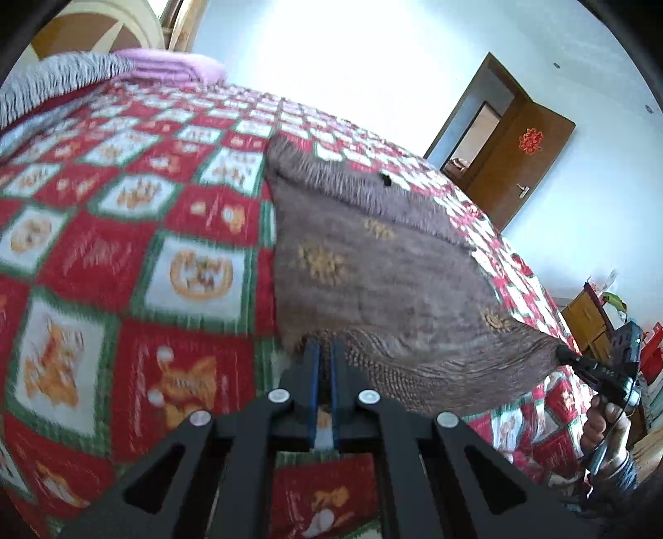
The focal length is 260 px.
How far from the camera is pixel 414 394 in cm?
17.7

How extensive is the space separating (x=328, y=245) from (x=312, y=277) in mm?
60

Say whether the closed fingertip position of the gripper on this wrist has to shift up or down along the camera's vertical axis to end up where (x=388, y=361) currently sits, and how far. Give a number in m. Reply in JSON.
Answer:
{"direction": "down", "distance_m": 0.030}

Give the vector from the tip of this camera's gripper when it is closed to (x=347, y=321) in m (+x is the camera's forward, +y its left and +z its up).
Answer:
(0.081, -0.020, 0.002)

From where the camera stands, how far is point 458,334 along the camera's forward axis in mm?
268

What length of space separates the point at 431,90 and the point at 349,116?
35.80 inches

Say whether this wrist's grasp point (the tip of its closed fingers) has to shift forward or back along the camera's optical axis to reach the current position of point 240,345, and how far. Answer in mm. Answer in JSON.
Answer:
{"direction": "forward", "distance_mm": 29}

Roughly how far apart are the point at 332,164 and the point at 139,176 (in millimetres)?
377

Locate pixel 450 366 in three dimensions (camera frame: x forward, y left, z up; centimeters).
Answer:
(21.9, -12.5, -8.4)

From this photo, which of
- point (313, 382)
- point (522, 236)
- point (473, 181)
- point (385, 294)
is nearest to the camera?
point (313, 382)

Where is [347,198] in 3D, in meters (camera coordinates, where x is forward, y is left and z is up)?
(0.380, -0.036, 0.130)

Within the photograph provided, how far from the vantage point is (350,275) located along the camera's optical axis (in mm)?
253

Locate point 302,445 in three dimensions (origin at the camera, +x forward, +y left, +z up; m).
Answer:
(0.065, 0.007, -0.049)

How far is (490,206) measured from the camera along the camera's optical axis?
227.5 cm

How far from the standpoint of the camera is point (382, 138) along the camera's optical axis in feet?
4.016

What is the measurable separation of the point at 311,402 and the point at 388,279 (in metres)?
0.223

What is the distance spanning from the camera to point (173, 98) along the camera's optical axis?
0.474 m

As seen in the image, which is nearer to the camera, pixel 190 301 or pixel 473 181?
pixel 190 301

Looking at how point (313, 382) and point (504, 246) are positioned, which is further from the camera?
point (504, 246)

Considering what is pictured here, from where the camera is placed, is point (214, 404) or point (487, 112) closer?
point (214, 404)

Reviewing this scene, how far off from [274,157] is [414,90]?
7.651ft

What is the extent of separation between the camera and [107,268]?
0.137 meters

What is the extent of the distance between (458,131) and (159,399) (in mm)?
5119

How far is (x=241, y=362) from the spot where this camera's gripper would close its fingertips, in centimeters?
6.1

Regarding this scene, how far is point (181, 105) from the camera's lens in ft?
1.482

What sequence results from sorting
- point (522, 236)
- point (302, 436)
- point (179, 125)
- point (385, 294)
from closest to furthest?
1. point (302, 436)
2. point (385, 294)
3. point (179, 125)
4. point (522, 236)

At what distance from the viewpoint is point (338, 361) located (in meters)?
0.104
